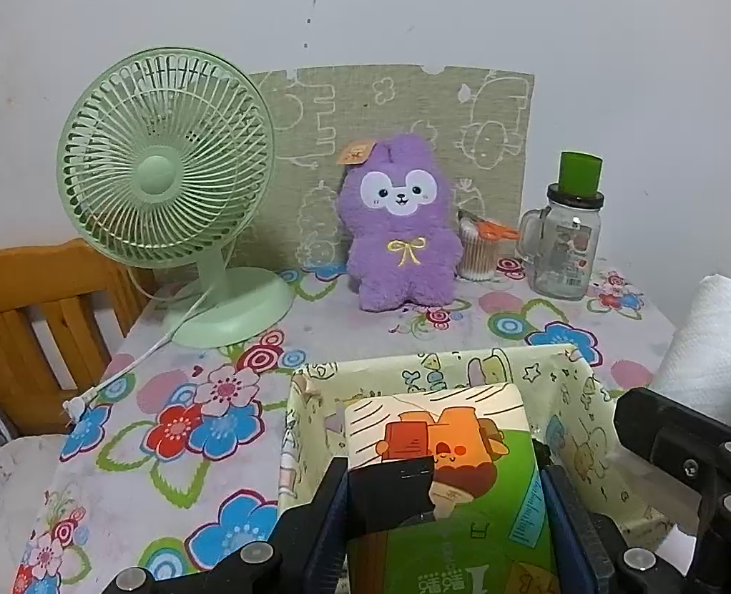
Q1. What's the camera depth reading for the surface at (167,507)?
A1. 29 centimeters

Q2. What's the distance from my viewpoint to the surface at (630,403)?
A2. 10 centimeters

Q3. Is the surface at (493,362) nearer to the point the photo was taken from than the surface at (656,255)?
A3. Yes

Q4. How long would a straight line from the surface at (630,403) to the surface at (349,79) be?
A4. 53 centimeters

